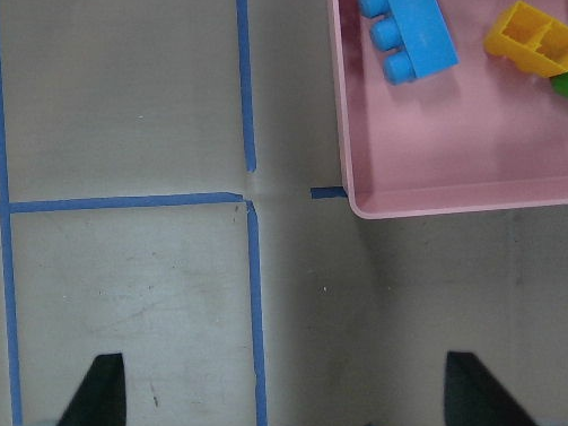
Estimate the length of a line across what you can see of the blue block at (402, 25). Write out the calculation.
Physical size ≈ 6.0 cm
Endpoints: (372, 37), (440, 11)
Apparent size = √((440 − 372)² + (37 − 11)²) = 73 px
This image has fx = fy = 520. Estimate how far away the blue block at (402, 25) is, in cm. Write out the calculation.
Distance from the camera = focal length × physical size ÷ apparent size = 520 × 6.0 ÷ 73 = 42.7 cm
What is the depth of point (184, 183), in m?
0.50
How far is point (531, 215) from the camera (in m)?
0.48
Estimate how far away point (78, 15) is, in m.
0.50
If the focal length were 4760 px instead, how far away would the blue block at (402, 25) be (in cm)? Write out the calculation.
Distance from the camera = focal length × physical size ÷ apparent size = 4760 × 6.0 ÷ 73 = 391.2 cm
